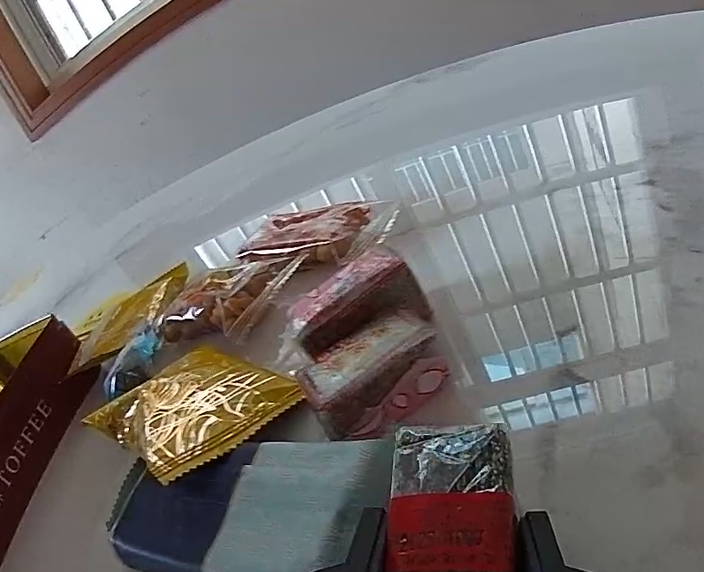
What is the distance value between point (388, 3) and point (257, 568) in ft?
3.63

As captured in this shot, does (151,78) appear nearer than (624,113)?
No

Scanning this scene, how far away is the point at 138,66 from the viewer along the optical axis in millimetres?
1154

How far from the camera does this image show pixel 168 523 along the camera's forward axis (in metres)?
0.17

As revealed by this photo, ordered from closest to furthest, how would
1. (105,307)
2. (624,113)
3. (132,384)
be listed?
(132,384) < (624,113) < (105,307)

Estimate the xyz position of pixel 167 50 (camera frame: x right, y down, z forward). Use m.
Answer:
(-0.440, -0.552, 1.127)

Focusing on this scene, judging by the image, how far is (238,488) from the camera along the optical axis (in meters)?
0.17

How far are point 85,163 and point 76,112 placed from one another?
0.477 feet

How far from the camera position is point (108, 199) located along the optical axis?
1.37 metres

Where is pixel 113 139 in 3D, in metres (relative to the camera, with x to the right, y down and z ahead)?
(-0.617, -0.391, 1.270)

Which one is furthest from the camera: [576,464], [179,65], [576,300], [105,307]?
[179,65]

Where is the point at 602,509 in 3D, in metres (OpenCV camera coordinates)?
(0.064, 0.057, 0.120)

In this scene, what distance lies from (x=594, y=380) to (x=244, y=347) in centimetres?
17.4

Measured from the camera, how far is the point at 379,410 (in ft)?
0.57

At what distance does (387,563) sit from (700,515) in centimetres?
8.0

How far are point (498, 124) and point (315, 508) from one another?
0.957 feet

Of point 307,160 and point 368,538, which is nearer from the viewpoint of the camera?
point 368,538

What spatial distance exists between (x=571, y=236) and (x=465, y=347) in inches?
2.83

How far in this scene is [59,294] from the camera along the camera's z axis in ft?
1.96

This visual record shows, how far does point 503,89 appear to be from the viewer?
0.41 metres

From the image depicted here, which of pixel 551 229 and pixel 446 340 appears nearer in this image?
pixel 446 340

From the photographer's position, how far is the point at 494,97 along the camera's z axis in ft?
1.32

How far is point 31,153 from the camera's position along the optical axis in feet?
4.29
